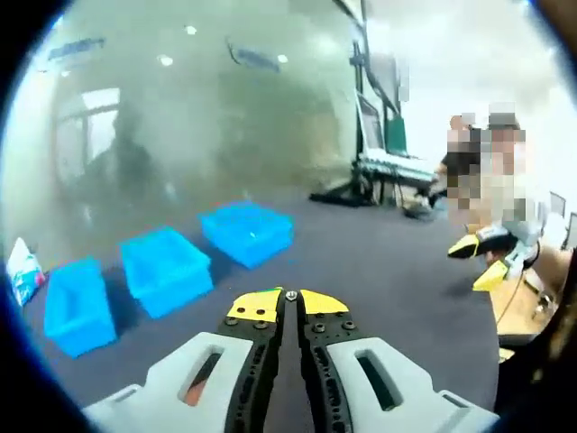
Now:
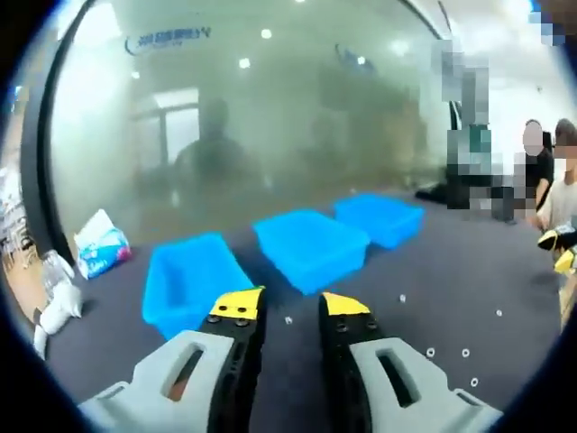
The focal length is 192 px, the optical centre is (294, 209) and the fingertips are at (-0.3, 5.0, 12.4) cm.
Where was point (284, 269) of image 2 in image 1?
[139, 292]
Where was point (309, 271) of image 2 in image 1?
[156, 296]
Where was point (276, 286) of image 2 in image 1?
[134, 309]
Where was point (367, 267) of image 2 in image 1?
[218, 289]
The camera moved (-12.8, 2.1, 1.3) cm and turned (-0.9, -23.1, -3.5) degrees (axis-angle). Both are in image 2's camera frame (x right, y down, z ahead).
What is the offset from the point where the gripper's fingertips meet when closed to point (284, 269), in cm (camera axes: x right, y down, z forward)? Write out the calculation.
Match in image 1: (139, 292)
Lens distortion: too large to triangulate
Depth ≈ 25.6 cm
Right of the camera ≈ -1.4 cm
Down from the camera ≈ 8.3 cm
From the fingertips = (right, down, depth) − fingertips = (-1.4, 8.3, 25.6) − (-0.3, 5.0, 12.4) = (-1.1, 3.3, 13.2) cm
Would the fingertips close on that exact spot? no
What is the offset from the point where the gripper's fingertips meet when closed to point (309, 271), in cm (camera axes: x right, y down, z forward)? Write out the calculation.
Match in image 1: (156, 296)
Lens distortion: too large to triangulate
Depth ≈ 21.3 cm
Right of the camera ≈ 1.7 cm
Down from the camera ≈ 7.1 cm
From the fingertips = (right, down, depth) − fingertips = (1.7, 7.1, 21.3) − (-0.3, 5.0, 12.4) = (2.0, 2.1, 8.9) cm
Would the fingertips close on that exact spot? no
